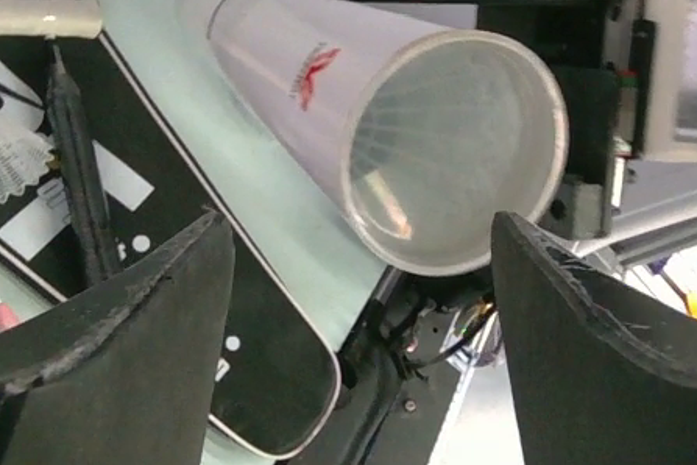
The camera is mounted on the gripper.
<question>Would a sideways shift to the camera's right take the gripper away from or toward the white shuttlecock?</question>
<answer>Away from</answer>
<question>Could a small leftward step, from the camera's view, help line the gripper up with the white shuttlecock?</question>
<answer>Yes</answer>
